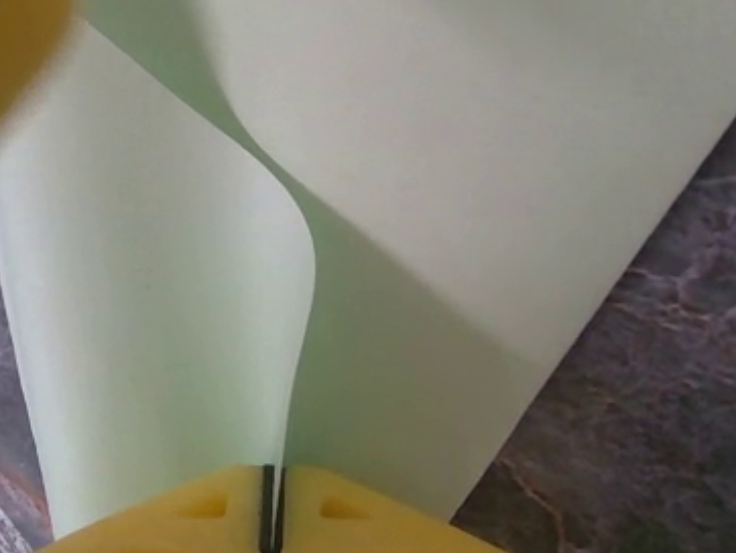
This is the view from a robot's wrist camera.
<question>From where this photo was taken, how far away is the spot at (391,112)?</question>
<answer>0.088 m</answer>
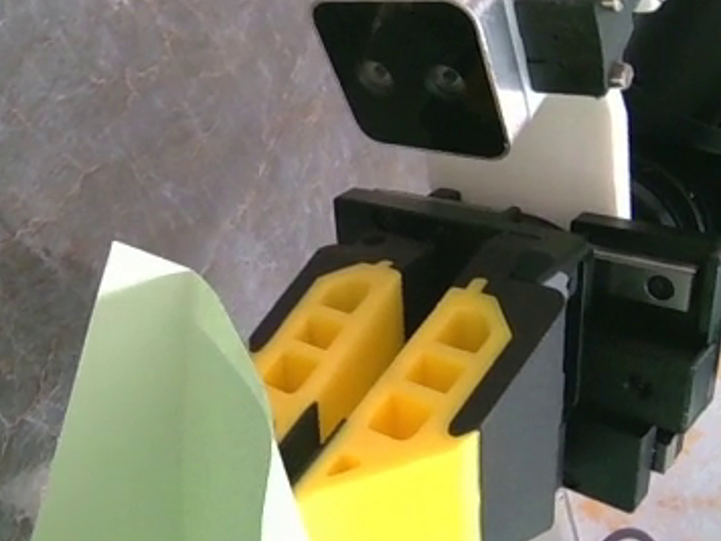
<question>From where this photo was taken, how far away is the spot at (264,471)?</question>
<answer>0.102 m</answer>
